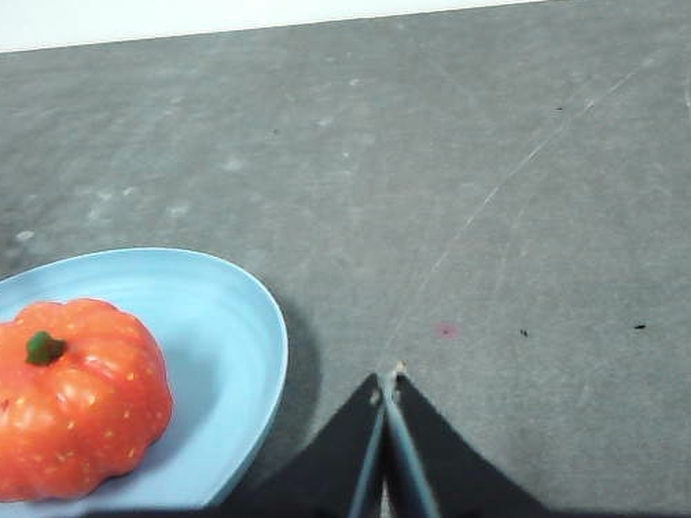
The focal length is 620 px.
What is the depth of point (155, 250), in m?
0.335
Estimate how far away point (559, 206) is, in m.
0.371
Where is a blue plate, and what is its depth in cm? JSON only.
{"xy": [231, 315], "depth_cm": 31.2}
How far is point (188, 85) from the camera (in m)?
0.601
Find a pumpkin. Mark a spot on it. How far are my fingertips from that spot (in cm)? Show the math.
Where the fingertips would meet: at (385, 389), depth ≈ 13.4 cm
Pumpkin: at (52, 397), depth ≈ 21.6 cm
Ahead = object depth - fingertip depth = 21.6 - 13.4 = 8.2 cm
Right of the fingertips ≈ -11.5 cm
Down from the fingertips ≈ 1.8 cm
Straight-line distance = √(ahead² + right² + down²) = √(8.2² + (-11.5)² + 1.8²) = 14.2 cm
